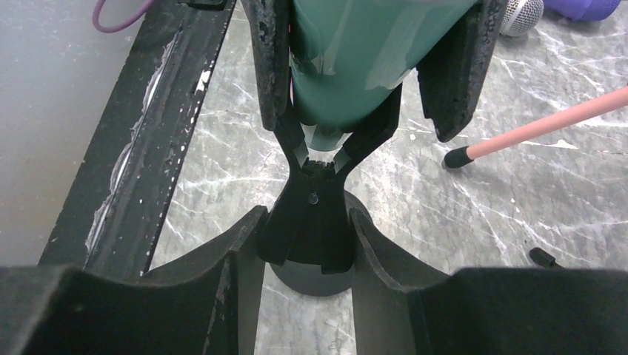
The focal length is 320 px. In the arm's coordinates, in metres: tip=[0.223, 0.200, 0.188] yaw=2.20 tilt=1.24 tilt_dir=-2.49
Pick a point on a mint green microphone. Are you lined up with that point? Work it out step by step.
Mint green microphone: pixel (361, 40)
Going straight down, the gripper lands at: (307, 216)
Error right in the picture ≈ 0.020 m
Error up in the picture ≈ 0.012 m
Picture right, in the arm's axes = (cos(yaw), sin(yaw)) = (cos(2.20), sin(2.20)) = (-0.589, 0.808)
Picture up, in the arm's axes = (-sin(yaw), cos(yaw)) = (-0.808, -0.589)
Move = error right · picture right + error up · picture up = 0.020 · (-0.589, 0.808) + 0.012 · (-0.808, -0.589) = (-0.021, 0.009) m
New position = tip + move = (0.223, 0.200) + (-0.021, 0.009) = (0.202, 0.209) m
Length of the move = √((-0.021)² + 0.009²) = 0.023 m
Lined up (within 0.02 m)? 0.023 ≥ 0.02, so no
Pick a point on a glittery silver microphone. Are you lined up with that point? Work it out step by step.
Glittery silver microphone: pixel (524, 20)
Going straight down, the gripper lands at: (307, 216)
Error right in the picture ≈ 0.230 m
Error up in the picture ≈ 0.264 m
Picture right, in the arm's axes = (cos(yaw), sin(yaw)) = (cos(2.20), sin(2.20)) = (-0.589, 0.808)
Picture up, in the arm's axes = (-sin(yaw), cos(yaw)) = (-0.808, -0.589)
Move = error right · picture right + error up · picture up = 0.230 · (-0.589, 0.808) + 0.264 · (-0.808, -0.589) = (-0.349, 0.030) m
New position = tip + move = (0.223, 0.200) + (-0.349, 0.030) = (-0.126, 0.230) m
Length of the move = √((-0.349)² + 0.030²) = 0.350 m
Lined up (within 0.02 m)? 0.350 ≥ 0.02, so no
